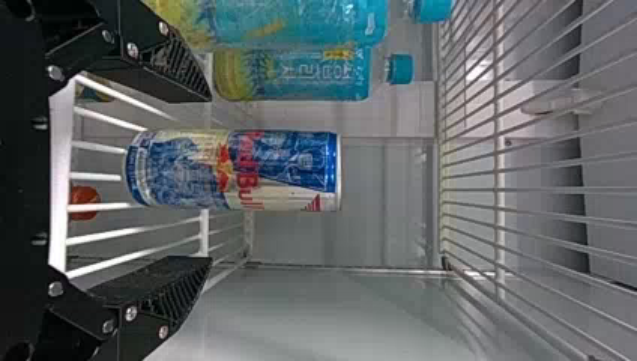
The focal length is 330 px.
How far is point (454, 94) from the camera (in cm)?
43.6
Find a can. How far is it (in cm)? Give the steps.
Pixel: (215, 169)
Edges: (125, 168), (340, 171)
Size in the image = √((340 − 125)² + (171 − 168)²) = 215 px
Actual size ≈ 13.1 cm
Distance = focal length × actual size ÷ size in the image = 330 × 13.1 ÷ 215 = 20.1 cm
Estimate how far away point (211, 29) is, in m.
0.21
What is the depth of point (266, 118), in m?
0.49
